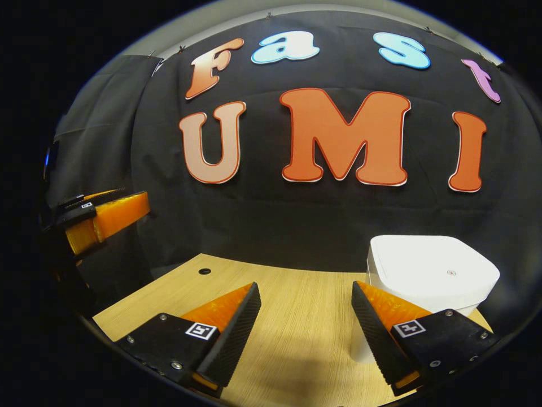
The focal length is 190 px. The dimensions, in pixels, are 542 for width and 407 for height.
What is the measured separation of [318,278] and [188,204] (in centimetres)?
53.9

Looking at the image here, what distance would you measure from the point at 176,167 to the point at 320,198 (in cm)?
49.8

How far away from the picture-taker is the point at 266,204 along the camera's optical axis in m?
0.547

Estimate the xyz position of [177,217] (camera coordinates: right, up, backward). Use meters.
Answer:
(-0.346, -0.054, -0.601)

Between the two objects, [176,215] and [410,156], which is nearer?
[410,156]

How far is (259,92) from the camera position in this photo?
44.8 cm

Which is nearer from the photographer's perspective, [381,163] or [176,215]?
[381,163]

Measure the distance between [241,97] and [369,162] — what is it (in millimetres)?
442

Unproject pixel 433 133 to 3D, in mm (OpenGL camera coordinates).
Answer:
(436, 232, -313)

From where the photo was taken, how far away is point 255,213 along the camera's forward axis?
0.569 m

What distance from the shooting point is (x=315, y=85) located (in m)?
0.390

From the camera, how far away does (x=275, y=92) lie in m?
0.433

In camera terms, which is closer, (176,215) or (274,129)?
(274,129)

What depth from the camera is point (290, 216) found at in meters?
0.535

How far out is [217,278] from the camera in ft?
1.822

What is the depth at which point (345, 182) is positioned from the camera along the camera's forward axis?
1.475 ft

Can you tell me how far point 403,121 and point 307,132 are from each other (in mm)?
268

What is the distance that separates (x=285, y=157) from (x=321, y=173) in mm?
111

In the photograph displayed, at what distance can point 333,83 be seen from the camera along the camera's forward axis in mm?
373

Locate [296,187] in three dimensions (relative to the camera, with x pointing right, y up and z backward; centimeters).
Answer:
(7.0, 5.0, -50.2)

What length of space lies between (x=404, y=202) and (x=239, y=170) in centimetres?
49.8
